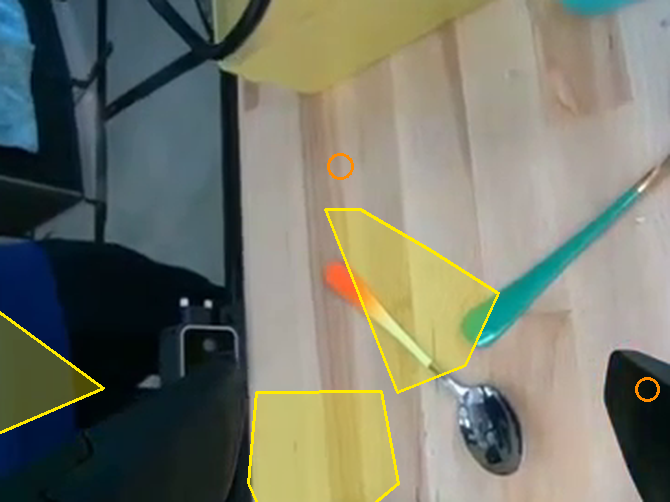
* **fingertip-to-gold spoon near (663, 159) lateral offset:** 0.117 metres right
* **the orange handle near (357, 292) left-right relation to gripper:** left
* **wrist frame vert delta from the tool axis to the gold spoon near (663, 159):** 0.014 metres up
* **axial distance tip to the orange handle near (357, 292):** 0.247 metres
